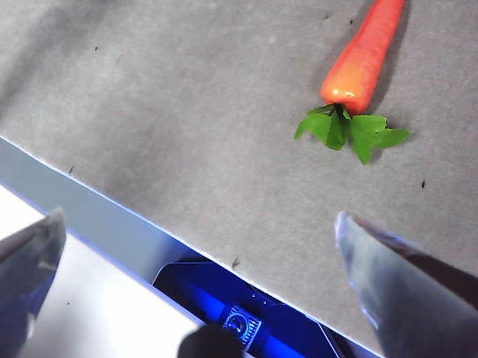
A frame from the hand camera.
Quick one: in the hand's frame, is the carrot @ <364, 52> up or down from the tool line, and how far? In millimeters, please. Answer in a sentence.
Move the gripper 26 mm up.
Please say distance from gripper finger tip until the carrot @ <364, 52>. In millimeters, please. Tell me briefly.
Estimated at 262 mm.
